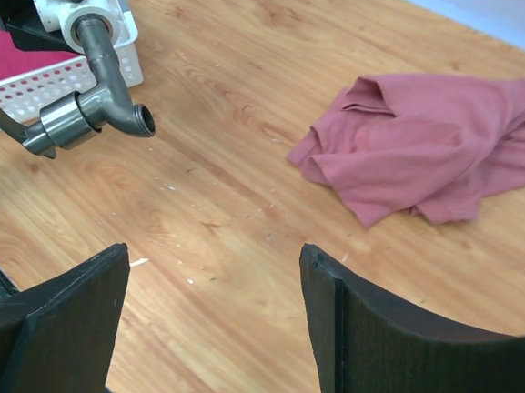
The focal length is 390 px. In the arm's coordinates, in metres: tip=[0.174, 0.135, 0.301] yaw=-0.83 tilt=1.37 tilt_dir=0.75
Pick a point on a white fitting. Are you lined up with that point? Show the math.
White fitting: pixel (60, 13)
Where the gripper would land, going straight down: (238, 357)
Gap right in the picture: about -0.106 m
Gap up in the picture: about 0.178 m
Picture right, in the arm's axes = (cos(yaw), sin(yaw)) = (cos(-0.83), sin(-0.83)) = (0.675, -0.738)
Picture up, in the arm's axes = (-sin(yaw), cos(yaw)) = (0.738, 0.675)
Move = gap right * picture right + gap up * picture up = -0.106 * (0.675, -0.738) + 0.178 * (0.738, 0.675) = (0.060, 0.198) m
Target = tip + move = (0.174, 0.135) + (0.060, 0.198) = (0.234, 0.333) m
Length of the move = sqrt(0.060^2 + 0.198^2) = 0.207 m
Lined up (within 0.02 m)? 0.207 >= 0.02, so no
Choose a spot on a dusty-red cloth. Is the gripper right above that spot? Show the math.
Dusty-red cloth: pixel (424, 143)
Where the gripper would land, going straight down: (238, 357)
Gap right in the picture: about 0.215 m
Gap up in the picture: about 0.216 m
Picture right, in the arm's axes = (cos(yaw), sin(yaw)) = (cos(-0.83), sin(-0.83)) = (0.675, -0.738)
Picture up, in the arm's axes = (-sin(yaw), cos(yaw)) = (0.738, 0.675)
Move = gap right * picture right + gap up * picture up = 0.215 * (0.675, -0.738) + 0.216 * (0.738, 0.675) = (0.305, -0.013) m
Target = tip + move = (0.174, 0.135) + (0.305, -0.013) = (0.479, 0.122) m
Length of the move = sqrt(0.305^2 + (-0.013)^2) = 0.305 m
Lined up (within 0.02 m)? 0.305 >= 0.02, so no
